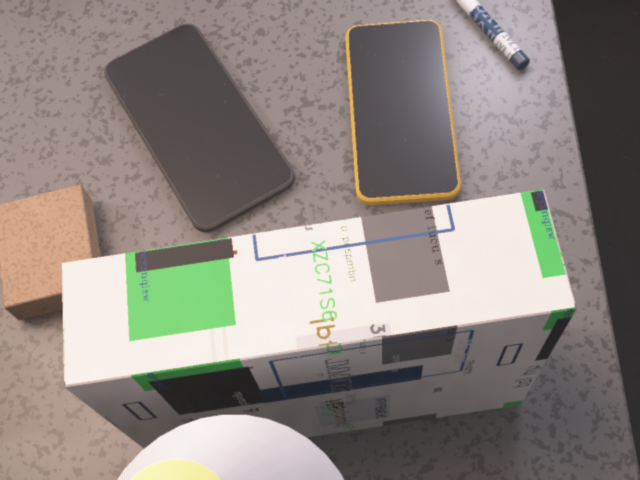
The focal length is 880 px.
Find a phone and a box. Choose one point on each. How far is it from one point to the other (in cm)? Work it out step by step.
Phone: pixel (401, 113), depth ≈ 60.5 cm
Box: pixel (43, 247), depth ≈ 56.2 cm
Gap across the image ≈ 25.0 cm
Depth gap = 60.5 - 56.2 = 4.3 cm
Distance = √(gap across the image² + depth gap²) = √(25.0² + 4.3²) = 25.4 cm
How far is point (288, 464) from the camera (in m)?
0.269
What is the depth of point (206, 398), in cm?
41.7
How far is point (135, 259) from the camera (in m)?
0.392
